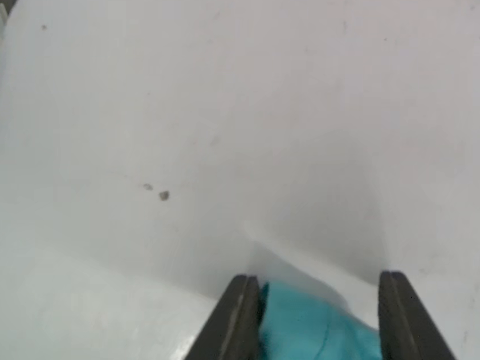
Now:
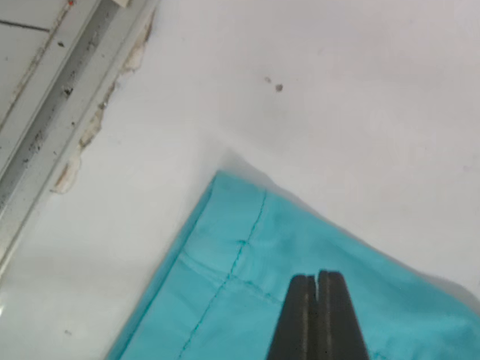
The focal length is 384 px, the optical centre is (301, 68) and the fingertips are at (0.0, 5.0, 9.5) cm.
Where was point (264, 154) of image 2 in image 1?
[151, 286]
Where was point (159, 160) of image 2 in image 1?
[14, 305]
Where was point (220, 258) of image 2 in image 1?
out of view
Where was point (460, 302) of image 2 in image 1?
out of view
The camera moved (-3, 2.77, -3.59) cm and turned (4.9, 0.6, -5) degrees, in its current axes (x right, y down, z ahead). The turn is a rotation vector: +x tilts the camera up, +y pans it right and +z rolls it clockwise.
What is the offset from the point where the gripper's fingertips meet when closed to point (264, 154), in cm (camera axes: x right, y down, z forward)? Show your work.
In image 1: (151, 286)
Lens distortion: small
Without the rotation = (151, 286) rotated by (-4.9, -0.6, 5) degrees = (117, 318)
Disparity in y = 318 − 154 = 164 px
Pixels from centre = 318 − 68 = 250 px
Depth = (focal length × move down − pixels from centre × move ahead) ÷ disparity = (384 × 2.77 − 250 × (-3.59)) ÷ 164 = (1063.68 − (-897.5)) ÷ 164 = 1961.18 ÷ 164 = 12.0 cm
Right of the camera ≈ -1.1 cm
Down from the camera ≈ 2.5 cm
Offset = (right, down, depth) − fingertips = (-1.1, 2.5, 12.0) − (0.0, 5.0, 9.5) = (-1.1, -2.5, 2.5) cm
Would the fingertips close on that exact spot? no
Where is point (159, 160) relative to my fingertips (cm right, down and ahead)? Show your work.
In image 1: (14, 305)
Lens distortion: small
Without the rotation = (14, 305) rotated by (-4.9, -0.6, 5) degrees = (-31, 327)
Disparity in x = -31 − 159 = -190 px
Pixels from centre = -31 − 301 = -332 px
Depth = (focal length × move right − pixels from centre × move ahead) ÷ disparity = (384 × (-3) − (-332) × (-3.59)) ÷ (-190) = (-1152 − 1191.88) ÷ (-190) = -2343.88 ÷ (-190) = 12.3 cm
Right of the camera ≈ -4.6 cm
Down from the camera ≈ 2.7 cm
Offset = (right, down, depth) − fingertips = (-4.6, 2.7, 12.3) − (0.0, 5.0, 9.5) = (-4.6, -2.3, 2.8) cm
Would the fingertips close on that exact spot? no
